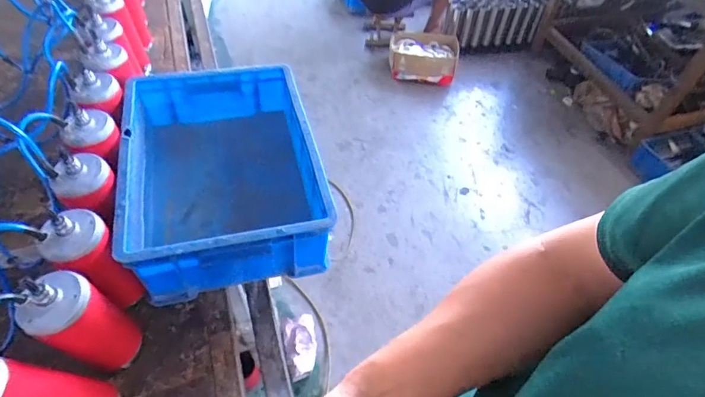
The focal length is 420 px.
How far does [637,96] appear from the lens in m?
1.801

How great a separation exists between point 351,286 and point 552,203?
3.078 ft

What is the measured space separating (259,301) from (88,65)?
531 millimetres

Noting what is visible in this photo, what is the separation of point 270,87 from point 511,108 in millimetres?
1675

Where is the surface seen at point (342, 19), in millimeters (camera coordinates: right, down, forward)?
(-56, -1018, 2374)

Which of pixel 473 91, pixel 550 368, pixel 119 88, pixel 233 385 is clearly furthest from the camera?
pixel 473 91

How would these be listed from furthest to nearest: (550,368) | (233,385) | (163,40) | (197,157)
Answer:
(163,40) → (197,157) → (233,385) → (550,368)

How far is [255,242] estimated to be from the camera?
1.880ft

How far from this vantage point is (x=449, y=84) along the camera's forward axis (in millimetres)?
2274

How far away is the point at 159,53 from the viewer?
41.07 inches

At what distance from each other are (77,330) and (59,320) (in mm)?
28

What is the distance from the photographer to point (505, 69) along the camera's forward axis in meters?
2.272

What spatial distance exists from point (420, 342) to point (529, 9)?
7.424 feet

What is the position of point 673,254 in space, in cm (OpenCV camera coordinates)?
(18.3, 3.2, 23.8)

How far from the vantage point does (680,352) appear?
0.191 m

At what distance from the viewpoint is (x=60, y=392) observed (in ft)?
1.561

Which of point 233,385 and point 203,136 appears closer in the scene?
point 233,385

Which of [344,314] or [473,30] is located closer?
[344,314]

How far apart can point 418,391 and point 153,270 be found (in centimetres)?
39.2

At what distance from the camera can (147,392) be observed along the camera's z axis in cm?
58.0

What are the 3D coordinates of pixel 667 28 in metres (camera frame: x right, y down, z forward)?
(1.688, -0.912, 2.236)

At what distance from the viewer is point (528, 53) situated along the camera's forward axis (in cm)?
233.4

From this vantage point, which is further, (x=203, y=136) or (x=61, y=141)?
(x=203, y=136)
